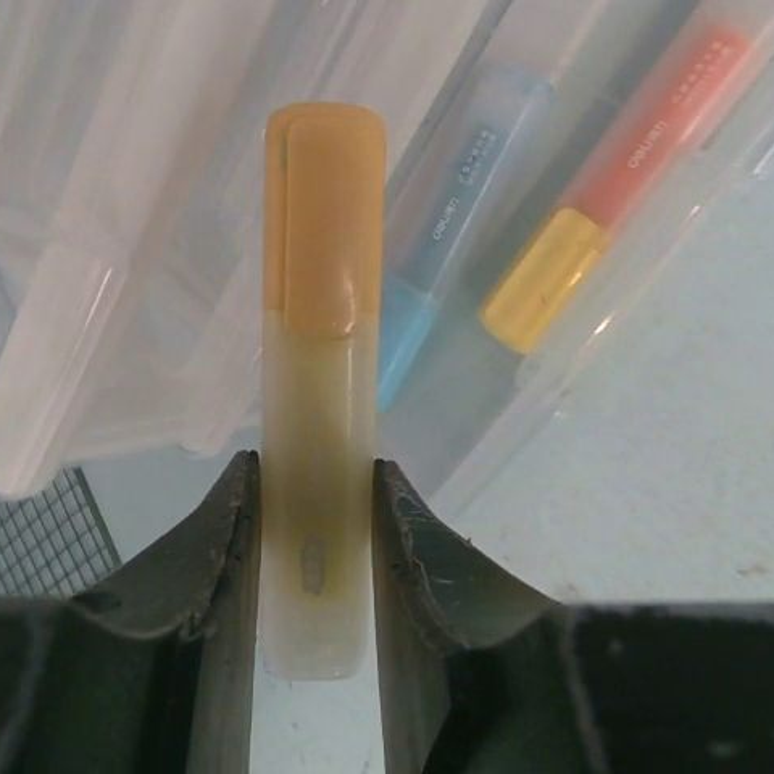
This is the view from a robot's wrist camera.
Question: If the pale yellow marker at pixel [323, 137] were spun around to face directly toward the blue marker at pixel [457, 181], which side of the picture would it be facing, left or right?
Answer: right

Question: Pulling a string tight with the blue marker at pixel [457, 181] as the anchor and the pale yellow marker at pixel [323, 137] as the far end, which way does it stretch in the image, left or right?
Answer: left

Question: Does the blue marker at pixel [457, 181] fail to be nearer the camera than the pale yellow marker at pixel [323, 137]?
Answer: yes

